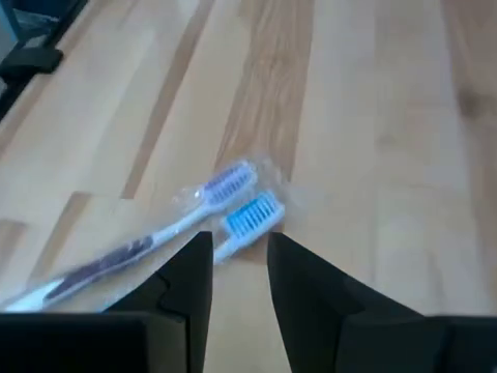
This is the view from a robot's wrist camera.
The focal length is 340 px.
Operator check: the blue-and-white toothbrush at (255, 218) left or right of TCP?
Right
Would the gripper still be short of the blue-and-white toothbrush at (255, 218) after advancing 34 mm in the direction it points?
Yes
